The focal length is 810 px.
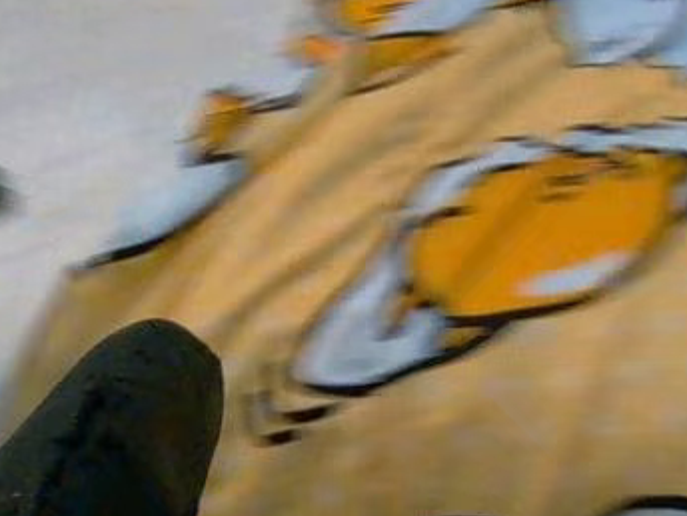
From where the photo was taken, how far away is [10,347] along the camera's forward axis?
18.51 inches

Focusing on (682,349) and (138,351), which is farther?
(682,349)

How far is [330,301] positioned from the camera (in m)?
0.396

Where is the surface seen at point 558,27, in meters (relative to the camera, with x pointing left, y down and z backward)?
(-0.137, -0.148, -0.514)

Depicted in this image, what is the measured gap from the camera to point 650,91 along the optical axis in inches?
17.72

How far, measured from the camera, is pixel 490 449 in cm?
34.3

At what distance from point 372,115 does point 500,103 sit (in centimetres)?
7.4

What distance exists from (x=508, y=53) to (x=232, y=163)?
18.1cm

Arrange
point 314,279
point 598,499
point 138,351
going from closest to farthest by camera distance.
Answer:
point 138,351
point 598,499
point 314,279

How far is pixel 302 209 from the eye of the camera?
16.94 inches

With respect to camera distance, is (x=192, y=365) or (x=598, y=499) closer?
(x=192, y=365)

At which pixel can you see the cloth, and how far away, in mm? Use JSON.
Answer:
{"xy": [532, 245], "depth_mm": 379}

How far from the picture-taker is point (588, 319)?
0.343 metres

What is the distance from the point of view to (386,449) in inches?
14.26

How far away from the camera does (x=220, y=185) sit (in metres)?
0.460

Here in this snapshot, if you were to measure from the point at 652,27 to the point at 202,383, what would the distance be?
485mm

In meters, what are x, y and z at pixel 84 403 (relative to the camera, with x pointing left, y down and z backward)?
(0.024, 0.014, -0.079)

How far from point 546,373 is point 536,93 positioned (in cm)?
20.0
